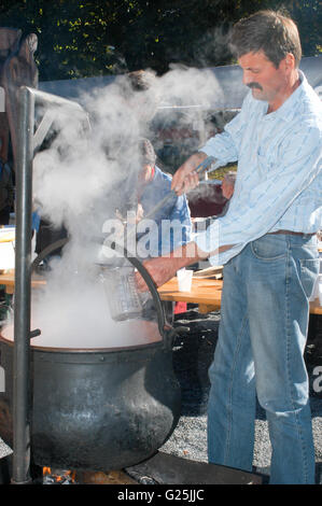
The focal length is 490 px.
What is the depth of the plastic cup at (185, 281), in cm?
370.6
